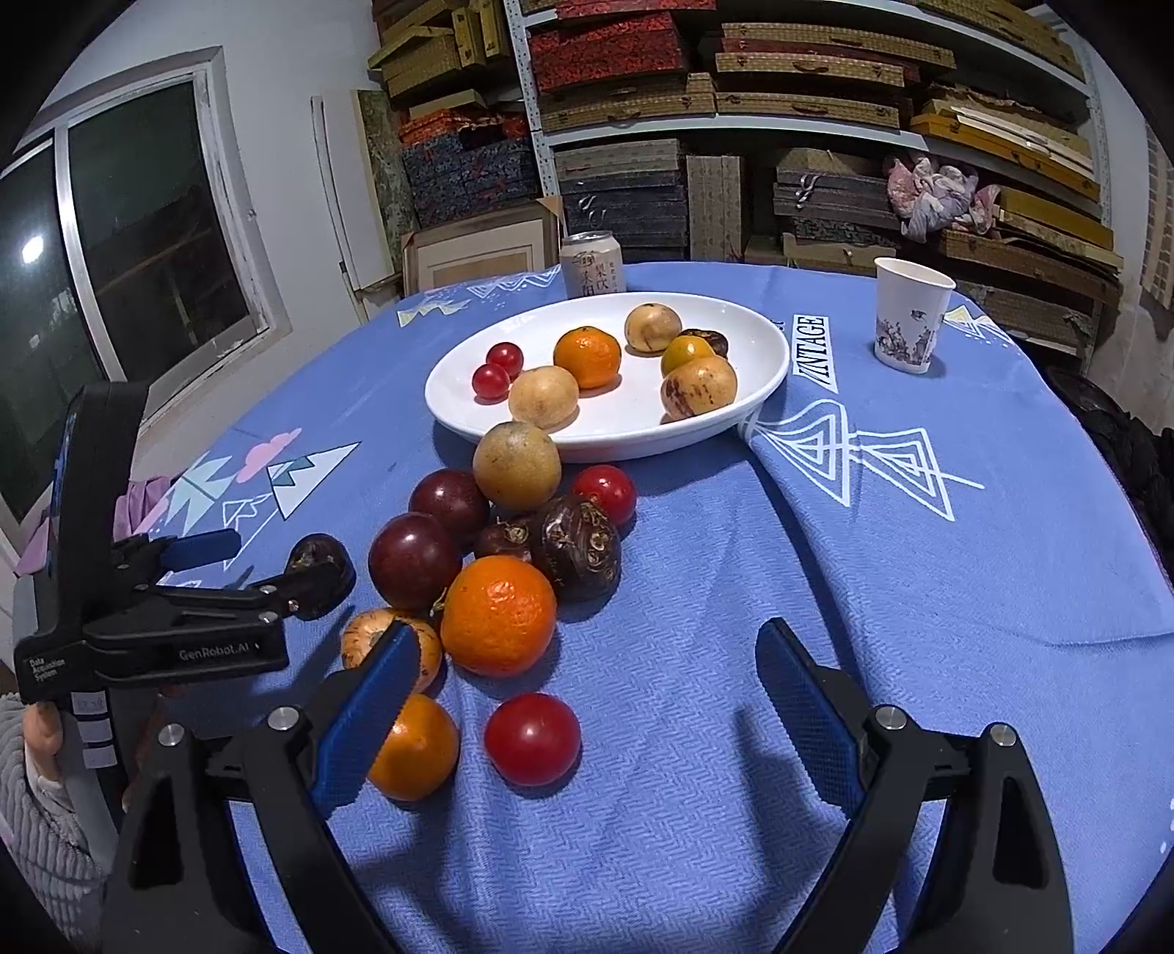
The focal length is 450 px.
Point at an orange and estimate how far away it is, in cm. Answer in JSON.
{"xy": [499, 607], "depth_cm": 14.5}
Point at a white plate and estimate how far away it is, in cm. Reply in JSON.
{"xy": [613, 439], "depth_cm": 20.8}
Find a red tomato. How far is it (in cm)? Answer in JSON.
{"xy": [532, 740], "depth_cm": 12.1}
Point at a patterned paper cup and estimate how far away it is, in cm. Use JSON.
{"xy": [910, 293], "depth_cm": 24.8}
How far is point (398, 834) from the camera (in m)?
0.12
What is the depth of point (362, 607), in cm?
20.1
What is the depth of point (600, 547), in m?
0.18
